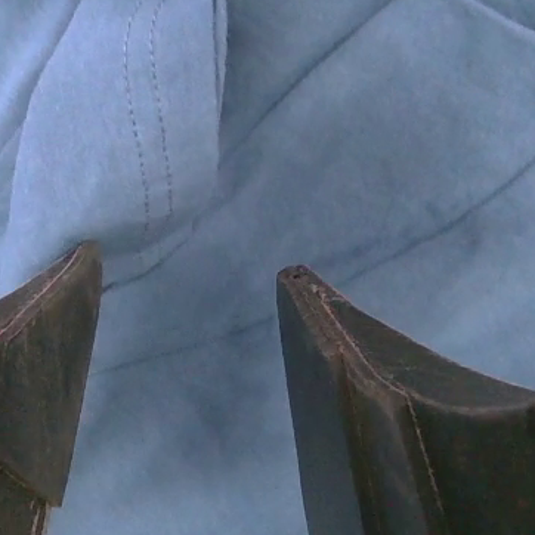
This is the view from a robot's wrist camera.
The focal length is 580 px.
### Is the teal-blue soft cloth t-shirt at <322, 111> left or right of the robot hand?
right

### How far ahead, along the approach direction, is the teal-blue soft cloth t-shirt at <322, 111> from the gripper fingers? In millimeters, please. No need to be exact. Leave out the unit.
62

